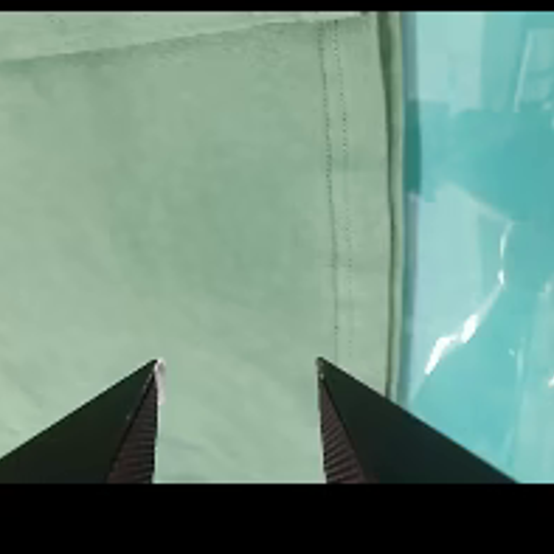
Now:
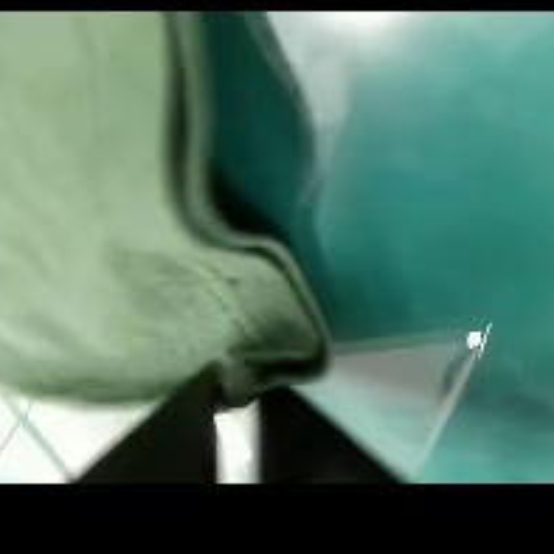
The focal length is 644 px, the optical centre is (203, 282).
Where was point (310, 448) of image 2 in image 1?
on the gripper
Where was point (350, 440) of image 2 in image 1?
on the gripper
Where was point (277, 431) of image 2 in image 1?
on the gripper
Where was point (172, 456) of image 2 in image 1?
on the gripper
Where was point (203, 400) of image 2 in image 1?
on the gripper
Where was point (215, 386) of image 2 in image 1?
on the gripper
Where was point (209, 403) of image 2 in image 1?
on the gripper
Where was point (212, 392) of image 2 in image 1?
on the gripper
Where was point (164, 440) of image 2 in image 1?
on the gripper
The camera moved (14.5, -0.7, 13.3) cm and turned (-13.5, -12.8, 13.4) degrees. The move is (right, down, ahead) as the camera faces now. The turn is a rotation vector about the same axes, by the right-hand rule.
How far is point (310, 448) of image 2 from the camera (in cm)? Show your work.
Same point in image 1: it moves with the camera, so can't triangulate
Depth by eye ≈ 11.5 cm
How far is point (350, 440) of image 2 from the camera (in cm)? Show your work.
Same point in image 1: it moves with the camera, so can't triangulate
Depth by eye ≈ 11.9 cm
